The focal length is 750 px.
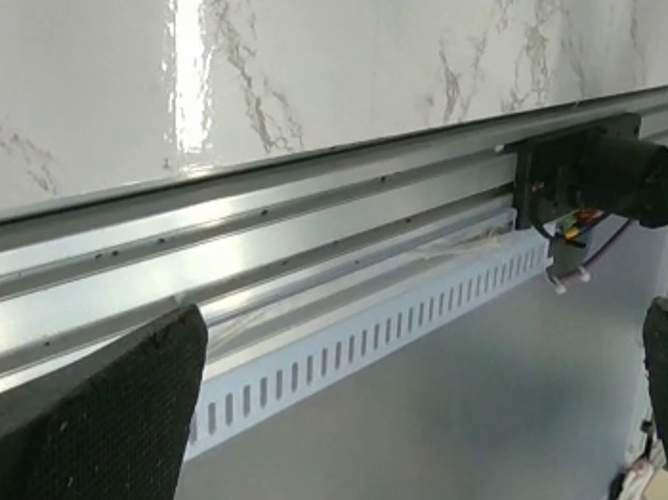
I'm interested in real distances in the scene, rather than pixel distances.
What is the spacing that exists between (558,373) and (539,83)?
0.30 metres

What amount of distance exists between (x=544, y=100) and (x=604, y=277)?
0.24 m

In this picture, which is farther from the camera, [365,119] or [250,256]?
[365,119]

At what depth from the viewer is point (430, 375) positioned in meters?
0.52

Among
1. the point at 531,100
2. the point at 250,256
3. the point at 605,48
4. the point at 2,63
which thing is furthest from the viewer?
the point at 605,48

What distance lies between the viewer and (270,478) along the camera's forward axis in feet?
1.39

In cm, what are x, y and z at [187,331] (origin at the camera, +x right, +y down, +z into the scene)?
(-2.7, 1.5, 14.4)

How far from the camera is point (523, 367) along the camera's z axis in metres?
0.62

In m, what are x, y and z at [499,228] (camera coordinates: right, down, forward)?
(0.118, -0.016, 0.526)

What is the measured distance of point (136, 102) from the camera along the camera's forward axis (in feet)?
0.99

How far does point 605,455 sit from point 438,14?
0.65 meters

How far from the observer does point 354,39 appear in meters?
0.37

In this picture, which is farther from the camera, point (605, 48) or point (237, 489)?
point (605, 48)

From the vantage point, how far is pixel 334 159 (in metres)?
0.39

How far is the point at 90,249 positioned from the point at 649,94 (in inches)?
22.03

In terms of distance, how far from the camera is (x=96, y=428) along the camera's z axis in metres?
0.11

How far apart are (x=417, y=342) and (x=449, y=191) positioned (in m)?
0.10

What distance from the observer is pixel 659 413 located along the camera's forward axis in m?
0.13

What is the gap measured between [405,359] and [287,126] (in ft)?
0.64

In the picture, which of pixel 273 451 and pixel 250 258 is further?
pixel 273 451

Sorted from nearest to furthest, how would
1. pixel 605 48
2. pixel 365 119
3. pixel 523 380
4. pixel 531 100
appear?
pixel 365 119 < pixel 531 100 < pixel 605 48 < pixel 523 380

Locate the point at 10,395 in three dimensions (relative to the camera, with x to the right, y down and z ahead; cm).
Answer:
(-4.2, 1.9, 10.5)

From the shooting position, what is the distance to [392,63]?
39.9 centimetres
